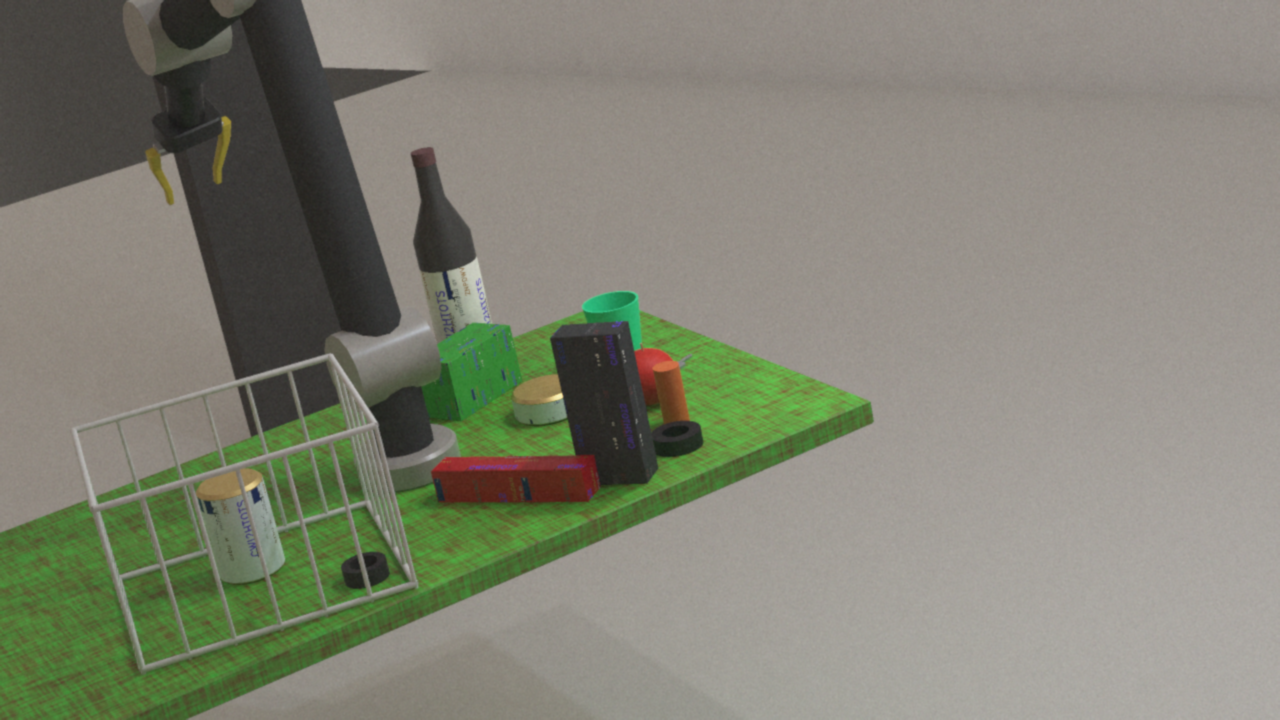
the depth at the box seen at (472, 371)?
A) 14ft
B) 6ft
C) 9ft
D) 20ft
C
what is distance of the can seen at (236, 527) to the camera
A) 8ft
B) 17ft
A
i need the depth for point (246, 575)
A) 18ft
B) 8ft
B
